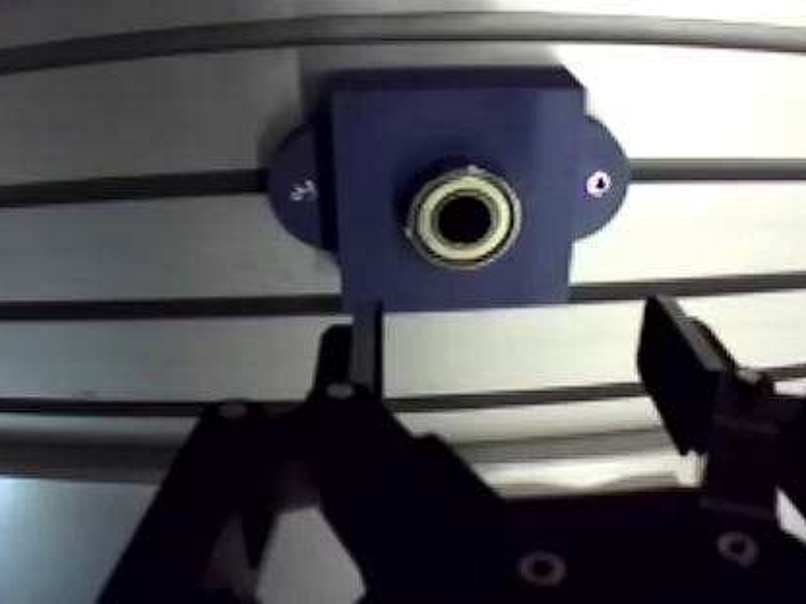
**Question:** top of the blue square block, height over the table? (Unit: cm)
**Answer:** 2.6

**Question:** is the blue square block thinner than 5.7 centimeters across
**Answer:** nope

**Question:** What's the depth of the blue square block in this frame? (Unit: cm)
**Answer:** 21.4

